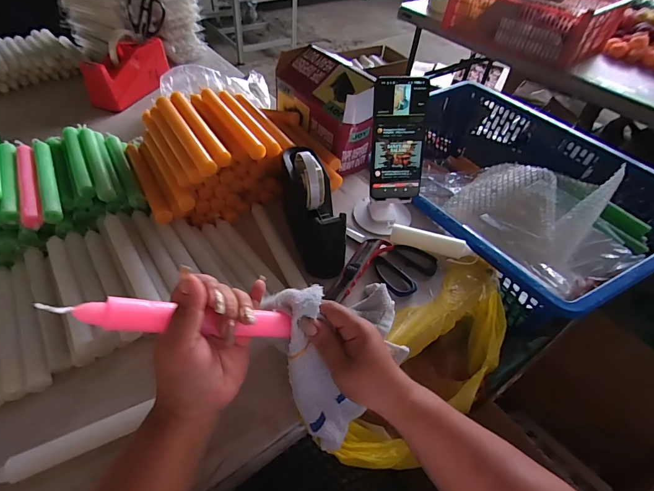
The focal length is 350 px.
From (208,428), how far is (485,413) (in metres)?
0.386

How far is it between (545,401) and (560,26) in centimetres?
102.4

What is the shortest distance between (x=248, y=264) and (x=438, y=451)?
325mm

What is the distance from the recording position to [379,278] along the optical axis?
511 mm

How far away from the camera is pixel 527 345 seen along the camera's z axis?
946 mm

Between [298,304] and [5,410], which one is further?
[5,410]

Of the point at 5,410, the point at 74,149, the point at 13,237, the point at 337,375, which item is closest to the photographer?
the point at 337,375

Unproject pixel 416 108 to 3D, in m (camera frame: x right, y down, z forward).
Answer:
(0.123, -0.189, 0.498)

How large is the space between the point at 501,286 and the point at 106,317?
0.545 metres

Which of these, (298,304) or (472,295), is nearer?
(298,304)

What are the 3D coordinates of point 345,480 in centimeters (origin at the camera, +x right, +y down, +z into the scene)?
(2.4, 30.5, 45.3)

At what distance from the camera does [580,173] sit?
0.767m

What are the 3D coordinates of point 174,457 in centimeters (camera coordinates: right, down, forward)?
(-11.2, 15.6, 25.3)

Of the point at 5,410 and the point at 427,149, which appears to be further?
the point at 427,149

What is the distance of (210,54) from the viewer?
1044 millimetres

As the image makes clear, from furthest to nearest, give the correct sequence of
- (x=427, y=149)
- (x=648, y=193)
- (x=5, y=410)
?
1. (x=427, y=149)
2. (x=648, y=193)
3. (x=5, y=410)

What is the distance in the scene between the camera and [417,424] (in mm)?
316

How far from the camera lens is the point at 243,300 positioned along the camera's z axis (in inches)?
11.67

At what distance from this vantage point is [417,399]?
324mm

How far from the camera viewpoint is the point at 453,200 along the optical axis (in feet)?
2.411

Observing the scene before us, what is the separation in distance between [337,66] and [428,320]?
472 mm

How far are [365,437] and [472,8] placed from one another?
54.13 inches

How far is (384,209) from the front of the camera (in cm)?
60.6
